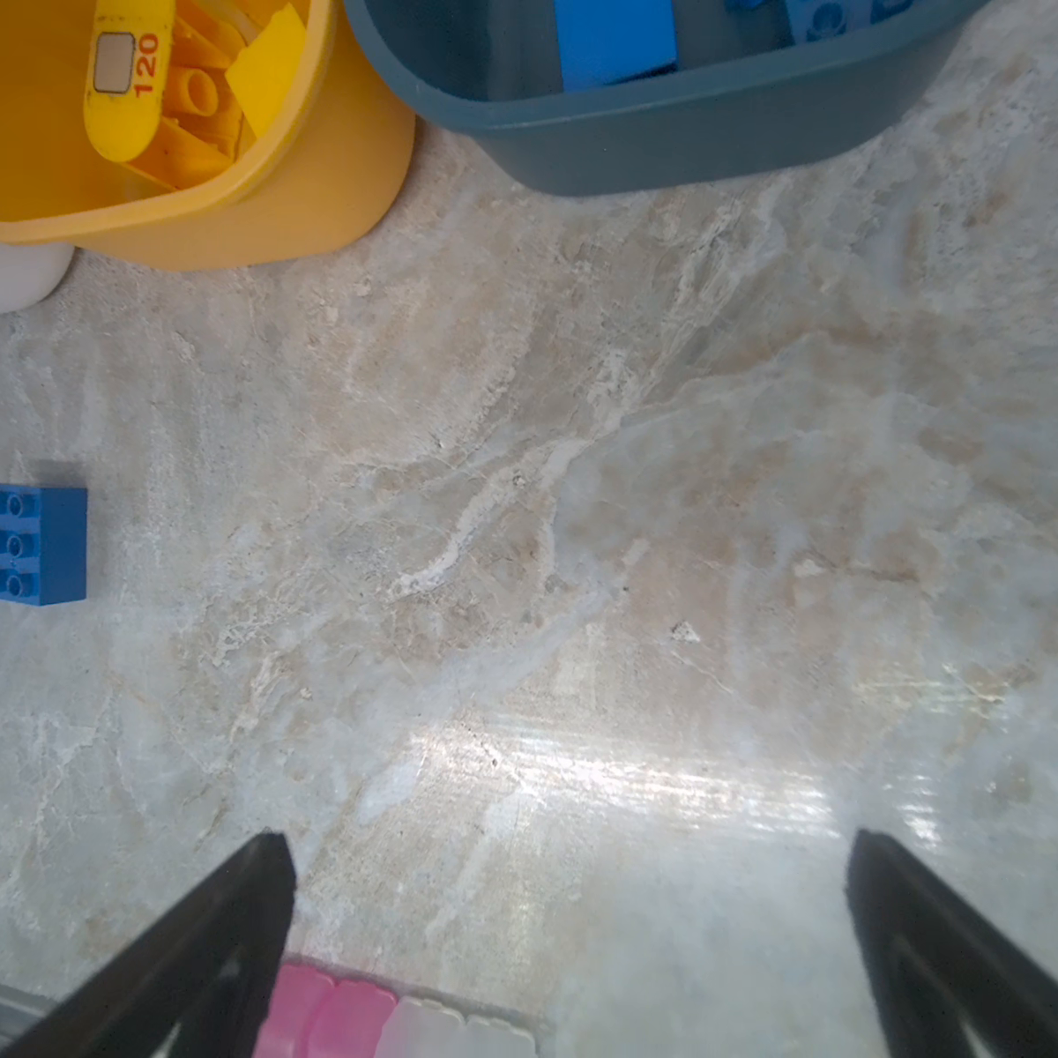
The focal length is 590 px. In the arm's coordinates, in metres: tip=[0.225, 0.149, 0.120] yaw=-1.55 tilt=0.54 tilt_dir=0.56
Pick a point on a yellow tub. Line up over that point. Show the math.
Yellow tub: at (18, 174)
Where the gripper would land: (663, 688)
Gap right in the picture ≈ -0.223 m
Gap up in the picture ≈ 0.171 m
Picture right, in the arm's axes = (cos(yaw), sin(yaw)) = (cos(-1.55), sin(-1.55)) = (0.021, -1.000)
Picture up, in the arm's axes = (-sin(yaw), cos(yaw)) = (1.000, 0.021)
Move = gap right × picture right + gap up × picture up = -0.223 × (0.021, -1.000) + 0.171 × (1.000, 0.021) = (0.166, 0.227) m
New position = tip + move = (0.225, 0.149) + (0.166, 0.227) = (0.391, 0.376) m
Distance to move = √(0.166² + 0.227²) = 0.281 m
Lined up before moving (within 0.02 m)? 0.281 ≥ 0.02, so no
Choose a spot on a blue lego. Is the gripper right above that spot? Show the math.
Blue lego: at (36, 534)
Where the gripper would land: (663, 688)
Gap right in the picture ≈ -0.262 m
Gap up in the picture ≈ 0.048 m
Picture right, in the arm's axes = (cos(yaw), sin(yaw)) = (cos(-1.55), sin(-1.55)) = (0.021, -1.000)
Picture up, in the arm's axes = (-sin(yaw), cos(yaw)) = (1.000, 0.021)
Move = gap right × picture right + gap up × picture up = -0.262 × (0.021, -1.000) + 0.048 × (1.000, 0.021) = (0.042, 0.263) m
New position = tip + move = (0.225, 0.149) + (0.042, 0.263) = (0.267, 0.412) m
Distance to move = √(0.042² + 0.263²) = 0.266 m
Lined up (within 0.02 m)? 0.266 ≥ 0.02, so no
